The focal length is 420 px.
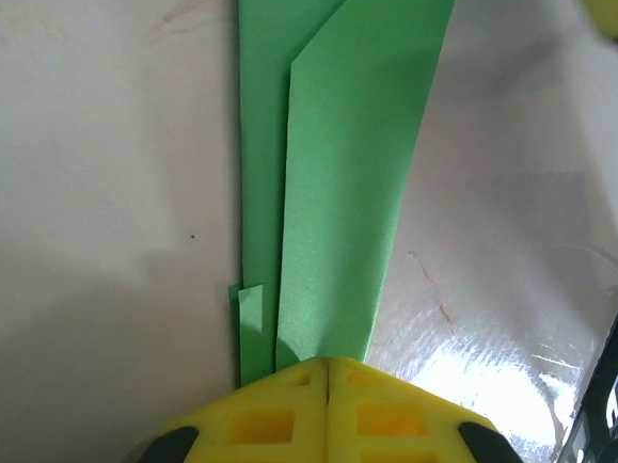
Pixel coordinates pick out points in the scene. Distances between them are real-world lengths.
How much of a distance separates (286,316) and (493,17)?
0.128 meters

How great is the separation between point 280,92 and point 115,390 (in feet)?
0.204

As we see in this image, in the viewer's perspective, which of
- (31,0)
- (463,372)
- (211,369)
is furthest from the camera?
(463,372)

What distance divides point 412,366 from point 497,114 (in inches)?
3.68

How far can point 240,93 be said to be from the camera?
8.0 centimetres

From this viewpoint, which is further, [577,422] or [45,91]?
[577,422]

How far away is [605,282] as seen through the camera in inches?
9.54

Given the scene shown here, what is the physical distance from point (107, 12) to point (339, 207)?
58 millimetres

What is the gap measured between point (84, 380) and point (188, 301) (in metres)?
0.020

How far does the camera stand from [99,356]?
0.067m

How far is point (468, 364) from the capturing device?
0.465ft

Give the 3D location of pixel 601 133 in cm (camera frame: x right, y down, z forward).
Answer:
(16.2, -5.4, 22.5)

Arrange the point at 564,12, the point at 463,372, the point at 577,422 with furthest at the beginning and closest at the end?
the point at 577,422
the point at 564,12
the point at 463,372

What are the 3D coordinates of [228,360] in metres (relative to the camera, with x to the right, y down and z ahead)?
(-0.016, 0.025, 0.082)

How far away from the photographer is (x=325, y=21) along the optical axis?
0.091 meters

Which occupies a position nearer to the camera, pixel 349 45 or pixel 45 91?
pixel 45 91

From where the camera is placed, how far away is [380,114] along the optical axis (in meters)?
0.104

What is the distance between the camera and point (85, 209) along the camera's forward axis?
0.065 m

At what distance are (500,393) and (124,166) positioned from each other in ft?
0.509

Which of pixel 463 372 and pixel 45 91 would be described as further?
pixel 463 372

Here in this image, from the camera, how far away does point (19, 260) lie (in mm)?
60

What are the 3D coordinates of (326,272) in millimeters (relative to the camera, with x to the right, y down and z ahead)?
(4, 9, 96)

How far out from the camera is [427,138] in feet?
0.396
